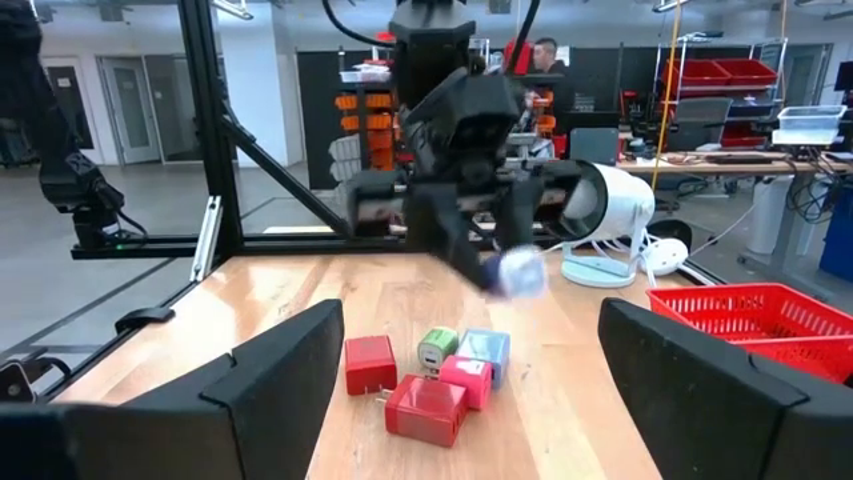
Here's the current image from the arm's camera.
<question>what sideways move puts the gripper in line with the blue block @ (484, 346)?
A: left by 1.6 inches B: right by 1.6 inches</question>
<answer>B: right by 1.6 inches</answer>
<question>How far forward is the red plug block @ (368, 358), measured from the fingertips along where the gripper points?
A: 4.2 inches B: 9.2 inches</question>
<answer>B: 9.2 inches</answer>
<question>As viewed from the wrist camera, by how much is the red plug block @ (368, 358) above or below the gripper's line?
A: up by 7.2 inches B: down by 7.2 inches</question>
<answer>B: down by 7.2 inches</answer>
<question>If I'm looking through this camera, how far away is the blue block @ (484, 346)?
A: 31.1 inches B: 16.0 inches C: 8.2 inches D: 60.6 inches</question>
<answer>B: 16.0 inches</answer>
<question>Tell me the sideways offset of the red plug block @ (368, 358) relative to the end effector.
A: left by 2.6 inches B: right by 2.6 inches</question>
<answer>A: left by 2.6 inches</answer>
